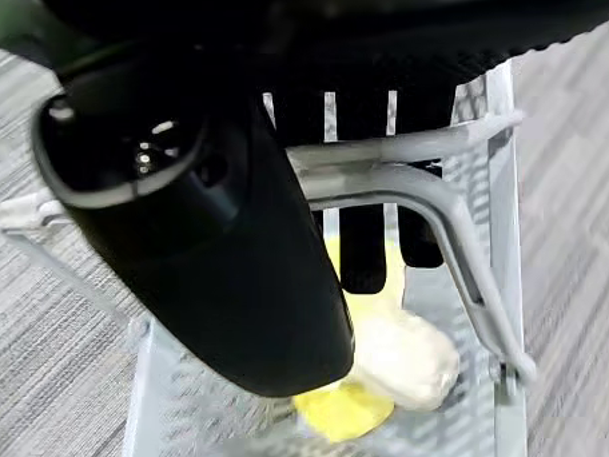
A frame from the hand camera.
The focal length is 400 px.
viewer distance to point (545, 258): 63.0 centimeters
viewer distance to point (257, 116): 5.8 centimeters
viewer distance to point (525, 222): 66.6 centimeters
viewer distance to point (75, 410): 62.1 centimeters
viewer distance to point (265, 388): 8.8 centimeters
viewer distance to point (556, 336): 57.3 centimeters
